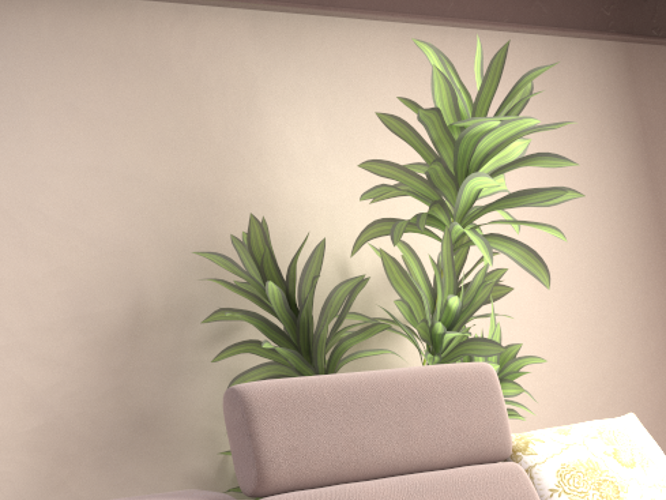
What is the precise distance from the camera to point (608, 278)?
15.7 feet

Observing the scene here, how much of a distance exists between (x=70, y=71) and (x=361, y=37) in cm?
103

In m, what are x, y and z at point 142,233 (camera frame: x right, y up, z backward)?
(-0.56, 0.05, -3.68)

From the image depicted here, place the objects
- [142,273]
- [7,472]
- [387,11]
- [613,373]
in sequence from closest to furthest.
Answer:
[7,472], [142,273], [387,11], [613,373]

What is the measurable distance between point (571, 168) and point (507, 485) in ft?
6.22

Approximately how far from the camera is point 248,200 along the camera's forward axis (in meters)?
3.90

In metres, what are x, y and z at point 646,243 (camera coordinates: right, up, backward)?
(1.18, 0.01, -4.90)

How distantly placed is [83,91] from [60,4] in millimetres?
235

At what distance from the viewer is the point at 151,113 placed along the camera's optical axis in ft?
12.3

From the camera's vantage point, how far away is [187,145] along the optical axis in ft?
12.5

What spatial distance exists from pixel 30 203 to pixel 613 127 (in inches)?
91.3

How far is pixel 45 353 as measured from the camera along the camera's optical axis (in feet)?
11.4

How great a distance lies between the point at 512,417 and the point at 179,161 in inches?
49.0

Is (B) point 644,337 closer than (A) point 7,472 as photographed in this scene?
No

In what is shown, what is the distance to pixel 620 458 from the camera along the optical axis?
324 centimetres

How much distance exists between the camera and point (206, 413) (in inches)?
147

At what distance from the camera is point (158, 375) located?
3.66 m

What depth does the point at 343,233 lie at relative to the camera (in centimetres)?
410

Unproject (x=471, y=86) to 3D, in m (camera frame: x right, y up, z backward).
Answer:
(0.46, 0.53, -4.46)

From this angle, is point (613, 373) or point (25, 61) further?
point (613, 373)

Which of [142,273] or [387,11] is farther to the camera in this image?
[387,11]

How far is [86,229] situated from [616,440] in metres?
1.58

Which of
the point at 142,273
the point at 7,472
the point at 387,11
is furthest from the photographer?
the point at 387,11
